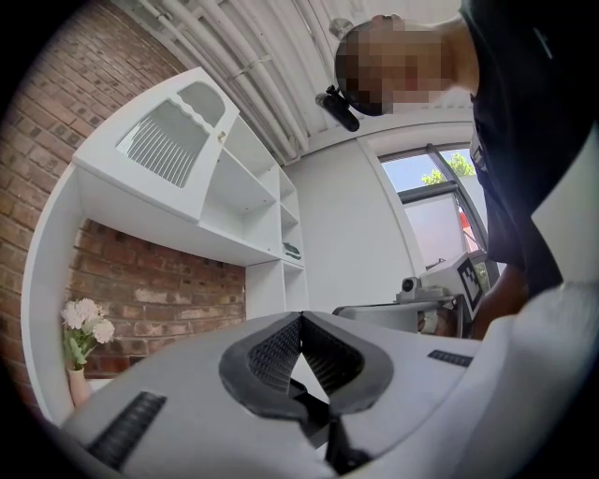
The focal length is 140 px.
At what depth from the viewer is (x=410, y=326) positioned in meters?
0.096

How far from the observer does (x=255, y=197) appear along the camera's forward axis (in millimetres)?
725

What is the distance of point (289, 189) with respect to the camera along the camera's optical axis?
1.127 meters

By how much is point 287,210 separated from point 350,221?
64.1cm

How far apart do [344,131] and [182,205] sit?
1967mm

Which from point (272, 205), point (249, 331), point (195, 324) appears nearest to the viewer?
point (249, 331)

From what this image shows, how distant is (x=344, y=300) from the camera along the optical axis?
40.97 inches

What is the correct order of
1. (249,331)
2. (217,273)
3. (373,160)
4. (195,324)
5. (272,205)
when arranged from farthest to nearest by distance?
(373,160) → (272,205) → (217,273) → (195,324) → (249,331)

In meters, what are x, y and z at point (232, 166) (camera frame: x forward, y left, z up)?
(0.515, 0.282, 0.303)

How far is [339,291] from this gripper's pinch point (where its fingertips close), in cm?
108.5

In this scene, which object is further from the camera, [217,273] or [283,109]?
[283,109]

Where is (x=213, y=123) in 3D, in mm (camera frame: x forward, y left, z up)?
(395, 329, 437)

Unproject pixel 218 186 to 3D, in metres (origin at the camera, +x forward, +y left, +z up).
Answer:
(0.602, 0.396, 0.253)

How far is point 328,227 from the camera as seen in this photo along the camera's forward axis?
1296 millimetres

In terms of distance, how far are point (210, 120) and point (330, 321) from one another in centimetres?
71.3

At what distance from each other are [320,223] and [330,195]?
330mm

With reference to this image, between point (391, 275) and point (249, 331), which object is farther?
point (391, 275)

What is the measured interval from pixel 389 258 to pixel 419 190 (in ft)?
3.237

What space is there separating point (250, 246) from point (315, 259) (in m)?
0.849

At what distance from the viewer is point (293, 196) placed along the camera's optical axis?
3.686 ft

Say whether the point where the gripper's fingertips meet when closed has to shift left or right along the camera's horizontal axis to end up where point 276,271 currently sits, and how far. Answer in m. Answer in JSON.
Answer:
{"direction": "left", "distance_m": 0.122}

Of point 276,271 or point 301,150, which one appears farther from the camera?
point 301,150

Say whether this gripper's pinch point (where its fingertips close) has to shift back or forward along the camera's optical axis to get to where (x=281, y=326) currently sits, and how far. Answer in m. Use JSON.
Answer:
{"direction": "back", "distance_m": 0.030}

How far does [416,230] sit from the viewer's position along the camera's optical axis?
4.182ft

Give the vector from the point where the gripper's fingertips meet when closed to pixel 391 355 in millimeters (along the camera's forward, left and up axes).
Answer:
(-66, -31, 3)

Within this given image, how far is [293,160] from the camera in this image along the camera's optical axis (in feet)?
5.118

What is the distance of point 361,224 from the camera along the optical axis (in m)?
1.181
